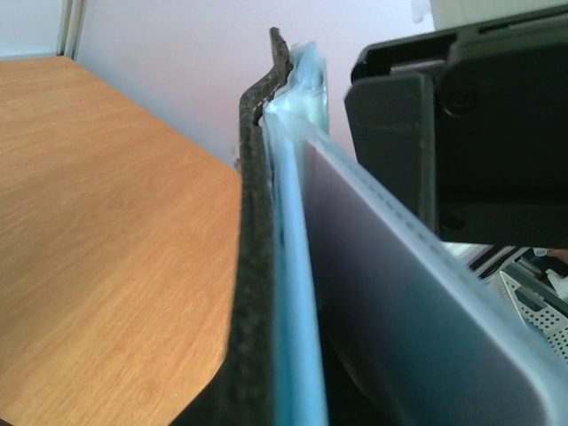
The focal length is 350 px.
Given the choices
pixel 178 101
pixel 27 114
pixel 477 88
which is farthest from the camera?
pixel 178 101

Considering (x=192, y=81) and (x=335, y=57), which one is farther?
(x=192, y=81)

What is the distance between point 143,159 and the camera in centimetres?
62.4

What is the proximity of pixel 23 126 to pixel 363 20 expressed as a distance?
0.578 m

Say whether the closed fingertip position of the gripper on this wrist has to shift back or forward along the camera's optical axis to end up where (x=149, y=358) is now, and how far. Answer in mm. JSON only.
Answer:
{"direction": "forward", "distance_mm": 287}

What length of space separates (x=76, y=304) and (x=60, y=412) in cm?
11.0

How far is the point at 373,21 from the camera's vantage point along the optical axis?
1.916 ft

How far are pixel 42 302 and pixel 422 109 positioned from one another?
0.424m

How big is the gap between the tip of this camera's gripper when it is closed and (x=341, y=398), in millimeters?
41

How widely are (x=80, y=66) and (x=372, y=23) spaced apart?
611mm

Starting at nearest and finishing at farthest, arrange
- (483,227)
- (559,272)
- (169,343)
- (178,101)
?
(483,227)
(169,343)
(178,101)
(559,272)

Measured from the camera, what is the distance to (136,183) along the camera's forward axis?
57.1 cm

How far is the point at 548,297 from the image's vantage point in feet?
3.624

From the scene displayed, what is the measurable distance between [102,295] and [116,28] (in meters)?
0.590

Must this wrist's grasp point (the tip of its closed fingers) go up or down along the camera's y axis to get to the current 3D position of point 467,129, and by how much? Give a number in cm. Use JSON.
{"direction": "up", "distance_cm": 5.6}

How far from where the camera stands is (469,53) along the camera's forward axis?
86 mm

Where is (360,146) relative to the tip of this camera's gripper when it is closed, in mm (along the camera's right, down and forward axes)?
(22, -52, 4)

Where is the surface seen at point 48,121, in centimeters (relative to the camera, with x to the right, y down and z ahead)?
(-38.8, -14.9, 57.3)

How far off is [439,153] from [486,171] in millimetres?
15

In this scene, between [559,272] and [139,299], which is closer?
[139,299]

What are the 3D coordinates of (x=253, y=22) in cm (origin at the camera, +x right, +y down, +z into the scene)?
(-5.1, -34.8, 63.9)

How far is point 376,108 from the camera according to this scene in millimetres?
94

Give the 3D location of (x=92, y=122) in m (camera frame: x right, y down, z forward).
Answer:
(-0.344, -0.162, 0.629)

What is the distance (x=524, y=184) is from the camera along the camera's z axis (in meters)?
0.102

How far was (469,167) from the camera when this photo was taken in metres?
0.104

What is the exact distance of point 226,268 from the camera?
53.4 cm

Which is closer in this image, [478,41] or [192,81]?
[478,41]
